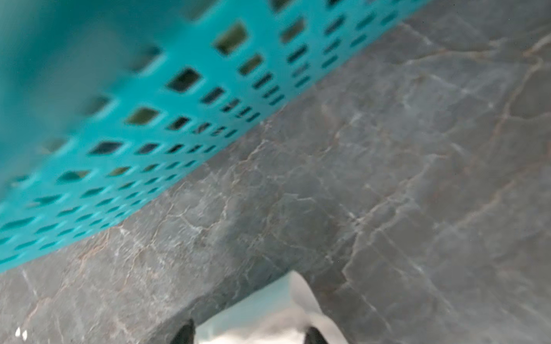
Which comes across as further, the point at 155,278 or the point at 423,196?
the point at 155,278

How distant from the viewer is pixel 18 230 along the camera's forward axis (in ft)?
0.20

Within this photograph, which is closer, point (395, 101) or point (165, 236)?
point (395, 101)

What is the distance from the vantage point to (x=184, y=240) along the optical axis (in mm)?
125

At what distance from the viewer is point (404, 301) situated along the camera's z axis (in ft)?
0.32

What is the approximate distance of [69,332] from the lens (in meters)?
0.14

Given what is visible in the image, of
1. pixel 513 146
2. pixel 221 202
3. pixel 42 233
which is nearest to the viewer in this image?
pixel 42 233

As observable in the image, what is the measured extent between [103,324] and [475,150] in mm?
190

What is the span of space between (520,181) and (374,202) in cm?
4.4

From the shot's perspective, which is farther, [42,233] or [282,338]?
[282,338]

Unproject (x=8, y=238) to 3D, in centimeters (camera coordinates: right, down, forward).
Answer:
(-7.1, 1.6, 6.1)

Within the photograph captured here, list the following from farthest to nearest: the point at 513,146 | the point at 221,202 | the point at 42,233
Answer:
1. the point at 221,202
2. the point at 513,146
3. the point at 42,233

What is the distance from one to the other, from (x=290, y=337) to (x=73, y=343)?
0.434 feet

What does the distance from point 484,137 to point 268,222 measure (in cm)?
8.3

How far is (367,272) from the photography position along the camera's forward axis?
0.10 m

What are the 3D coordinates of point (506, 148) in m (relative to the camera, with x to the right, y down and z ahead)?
(0.077, -0.007, 0.096)

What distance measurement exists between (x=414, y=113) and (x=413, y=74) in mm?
14

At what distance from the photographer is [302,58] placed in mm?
77

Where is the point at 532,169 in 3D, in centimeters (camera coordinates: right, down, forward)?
(8.3, 0.0, 9.4)

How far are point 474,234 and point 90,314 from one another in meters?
0.19

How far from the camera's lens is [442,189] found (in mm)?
100

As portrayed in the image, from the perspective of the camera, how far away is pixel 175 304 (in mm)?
123

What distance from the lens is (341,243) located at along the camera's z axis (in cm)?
10.6
